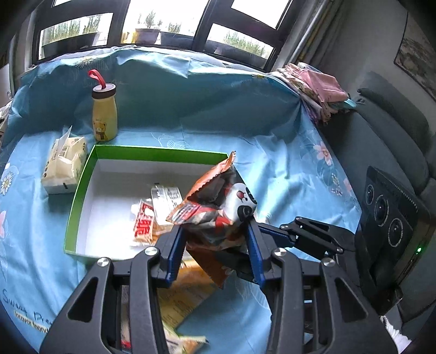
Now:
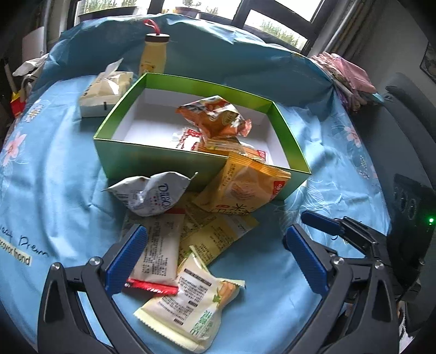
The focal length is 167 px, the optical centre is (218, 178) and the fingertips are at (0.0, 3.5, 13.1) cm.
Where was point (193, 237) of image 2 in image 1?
[160, 310]
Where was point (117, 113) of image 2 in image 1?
[77, 204]
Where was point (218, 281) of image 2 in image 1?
[182, 341]
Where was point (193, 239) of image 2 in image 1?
[161, 312]
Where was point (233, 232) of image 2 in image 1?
[192, 302]
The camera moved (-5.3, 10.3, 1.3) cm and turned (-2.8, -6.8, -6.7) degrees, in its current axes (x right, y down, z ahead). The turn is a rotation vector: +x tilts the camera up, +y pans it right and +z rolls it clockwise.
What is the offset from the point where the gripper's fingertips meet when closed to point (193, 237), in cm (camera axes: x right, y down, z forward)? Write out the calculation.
Match in image 1: (160, 310)
Lens distortion: too large to triangulate
Depth by eye ~ 17.4 cm
Right of the camera ~ -2.8 cm
Down from the camera ~ 6.5 cm
Offset = (right, down, depth) - fingertips = (-2.8, 6.5, 17.4) - (0.0, 3.5, 13.1) = (-2.8, 3.0, 4.3) cm
Between the fingers? no
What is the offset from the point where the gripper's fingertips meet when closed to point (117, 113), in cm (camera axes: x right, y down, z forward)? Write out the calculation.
Match in image 1: (77, 204)
Lens distortion: too large to triangulate
Depth by eye ~ 18.3 cm
Right of the camera ~ -13.6 cm
Down from the camera ~ -8.8 cm
Offset = (right, down, depth) - fingertips = (-13.6, -8.8, 18.3) - (0.0, 3.5, 13.1) = (-13.6, -12.3, 5.2) cm
Between the fingers? no
